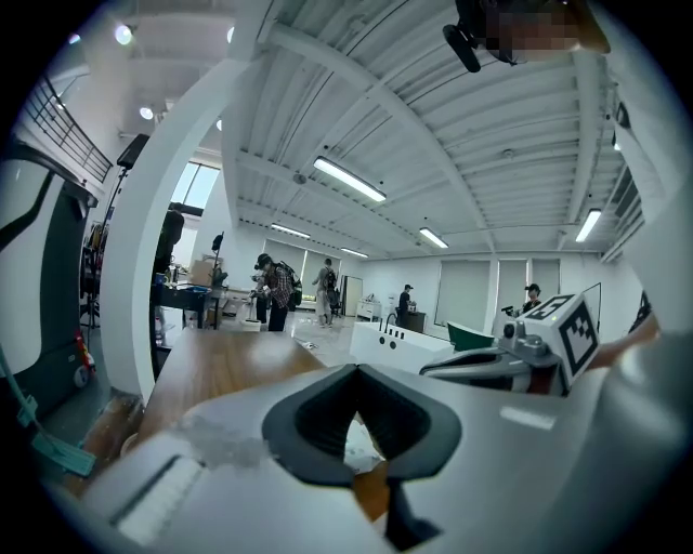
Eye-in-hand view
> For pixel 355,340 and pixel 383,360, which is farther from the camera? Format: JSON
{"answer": "pixel 355,340"}
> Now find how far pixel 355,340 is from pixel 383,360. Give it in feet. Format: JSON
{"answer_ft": 2.1}
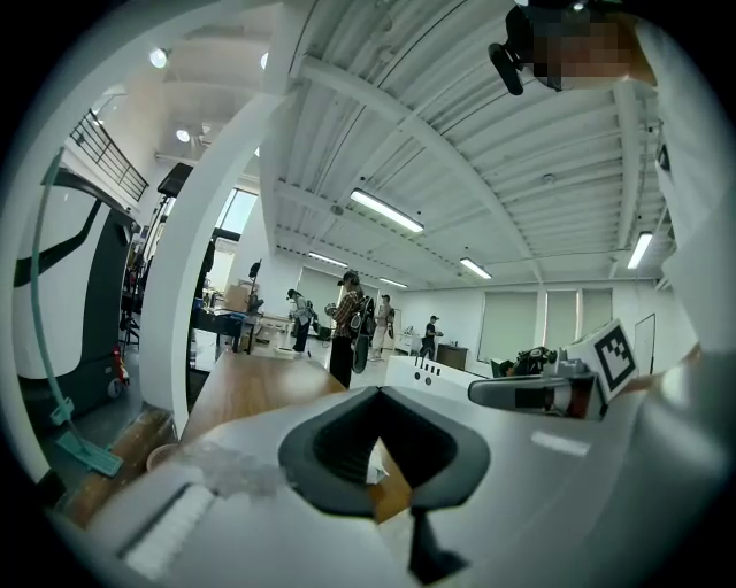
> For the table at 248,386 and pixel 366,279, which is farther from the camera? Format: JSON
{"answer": "pixel 366,279"}
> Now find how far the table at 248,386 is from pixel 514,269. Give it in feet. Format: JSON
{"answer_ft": 15.9}
